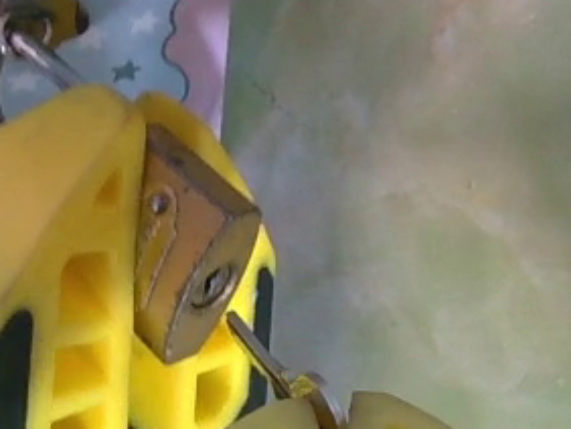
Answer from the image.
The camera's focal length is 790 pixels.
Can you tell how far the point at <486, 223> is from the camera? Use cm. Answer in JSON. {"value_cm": 13.4}
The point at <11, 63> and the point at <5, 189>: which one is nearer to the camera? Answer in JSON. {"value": "point at <5, 189>"}
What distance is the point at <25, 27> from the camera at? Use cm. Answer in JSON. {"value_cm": 14.7}
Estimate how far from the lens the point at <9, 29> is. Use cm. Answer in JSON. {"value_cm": 14.6}
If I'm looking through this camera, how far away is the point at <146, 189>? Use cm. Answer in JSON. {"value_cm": 12.3}
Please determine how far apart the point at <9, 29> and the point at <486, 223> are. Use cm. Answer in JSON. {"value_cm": 9.4}
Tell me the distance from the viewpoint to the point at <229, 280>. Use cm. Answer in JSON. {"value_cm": 12.7}
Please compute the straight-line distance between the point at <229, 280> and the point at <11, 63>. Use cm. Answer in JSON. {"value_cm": 6.5}
